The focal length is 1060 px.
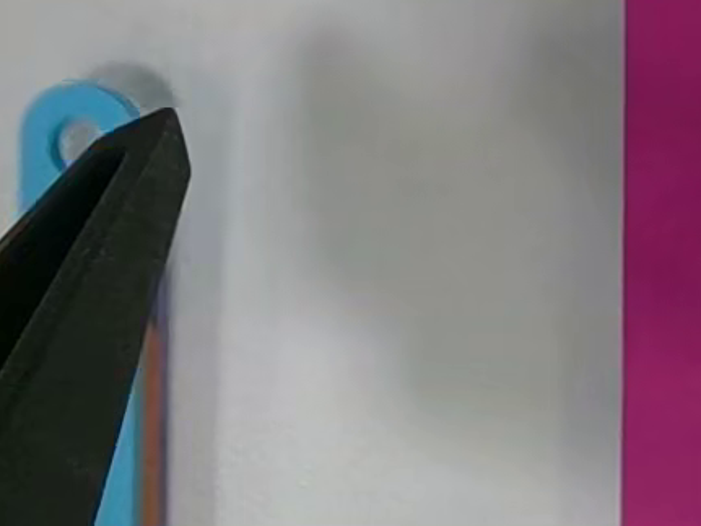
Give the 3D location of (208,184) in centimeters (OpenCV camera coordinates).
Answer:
(-2.2, -1.3, 17.6)

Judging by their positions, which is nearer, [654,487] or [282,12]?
[654,487]

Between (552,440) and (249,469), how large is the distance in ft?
0.163

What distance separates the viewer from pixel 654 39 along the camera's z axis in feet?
0.465

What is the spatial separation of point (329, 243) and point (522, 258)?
0.031 meters

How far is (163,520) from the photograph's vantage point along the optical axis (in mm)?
184

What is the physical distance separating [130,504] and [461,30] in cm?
8.9

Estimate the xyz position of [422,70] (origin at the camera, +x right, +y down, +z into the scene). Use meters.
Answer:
(0.011, -0.030, 0.164)

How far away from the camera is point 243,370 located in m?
0.177

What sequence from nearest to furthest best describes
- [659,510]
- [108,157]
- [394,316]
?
[108,157] < [659,510] < [394,316]

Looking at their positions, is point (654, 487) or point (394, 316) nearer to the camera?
point (654, 487)

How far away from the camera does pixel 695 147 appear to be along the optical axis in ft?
0.464

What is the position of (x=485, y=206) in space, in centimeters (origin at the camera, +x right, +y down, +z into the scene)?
(2.1, -0.9, 16.2)

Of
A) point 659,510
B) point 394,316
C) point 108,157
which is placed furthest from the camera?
point 394,316

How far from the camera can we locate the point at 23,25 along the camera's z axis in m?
0.184

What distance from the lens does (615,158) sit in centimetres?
15.5

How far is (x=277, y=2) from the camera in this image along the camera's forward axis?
0.170 m

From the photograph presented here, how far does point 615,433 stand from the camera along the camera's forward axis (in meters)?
0.159

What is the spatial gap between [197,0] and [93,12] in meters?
0.018

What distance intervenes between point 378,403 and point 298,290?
0.022 meters

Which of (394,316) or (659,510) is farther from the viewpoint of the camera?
(394,316)

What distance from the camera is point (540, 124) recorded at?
15.9cm

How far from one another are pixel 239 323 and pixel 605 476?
6.3 centimetres
